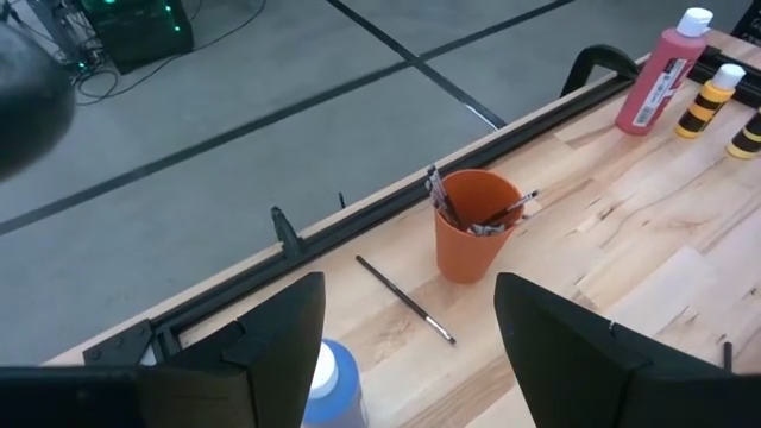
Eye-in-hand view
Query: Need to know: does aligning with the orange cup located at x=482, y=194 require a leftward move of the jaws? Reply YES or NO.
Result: NO.
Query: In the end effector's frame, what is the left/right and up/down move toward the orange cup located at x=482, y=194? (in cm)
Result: Right: 8.8 centimetres, then down: 5.4 centimetres.
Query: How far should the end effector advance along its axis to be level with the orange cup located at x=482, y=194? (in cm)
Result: 27.4 centimetres.
